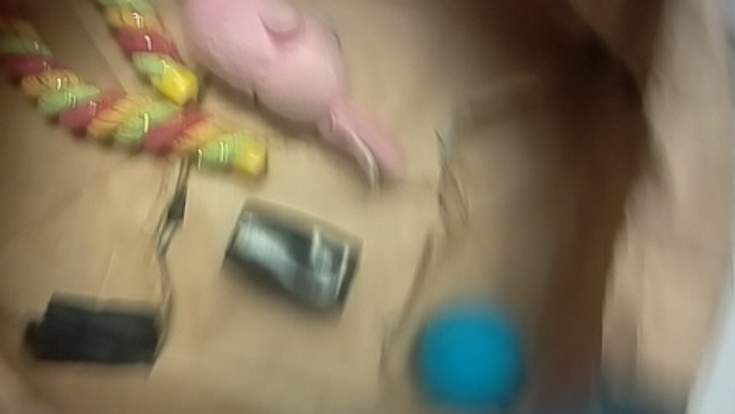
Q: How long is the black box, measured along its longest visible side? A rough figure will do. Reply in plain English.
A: At full length, the black box measures close to 5cm.
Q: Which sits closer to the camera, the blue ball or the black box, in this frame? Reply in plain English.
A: Of the blue ball and the black box, nearest the camera position is the blue ball.
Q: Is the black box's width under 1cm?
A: No.
